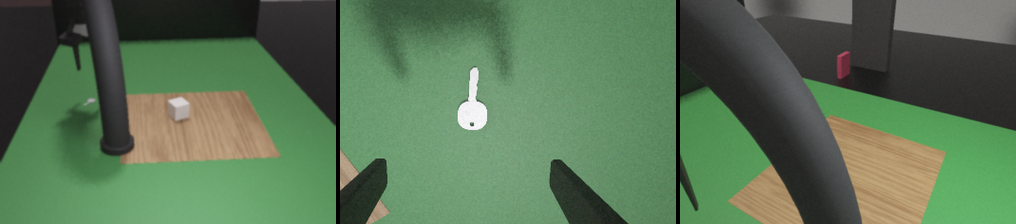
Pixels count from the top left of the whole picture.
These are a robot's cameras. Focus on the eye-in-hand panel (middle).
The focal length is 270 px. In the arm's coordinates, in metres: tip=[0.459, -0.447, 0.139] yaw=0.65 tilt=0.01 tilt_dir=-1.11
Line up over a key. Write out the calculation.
Key: at (472, 107)
Spot straight below the gripper: (470, 116)
Offset right in the image ≈ 0.002 m
Offset up in the image ≈ 0.007 m
Image right, in the arm's axes = (cos(yaw), sin(yaw)) = (cos(0.65), sin(0.65)) = (0.796, 0.605)
Image up, in the arm's axes = (-sin(yaw), cos(yaw)) = (-0.605, 0.796)
Move = offset right × image right + offset up × image up = 0.002 × (0.796, 0.605) + 0.007 × (-0.605, 0.796) = (-0.003, 0.007) m
Goal = tip + move = (0.459, -0.447) + (-0.003, 0.007) = (0.456, -0.440) m
Distance to move = √((-0.003)² + 0.007²) = 0.008 m
Already lined up (within 0.02 m)? 0.008 < 0.02, so yes
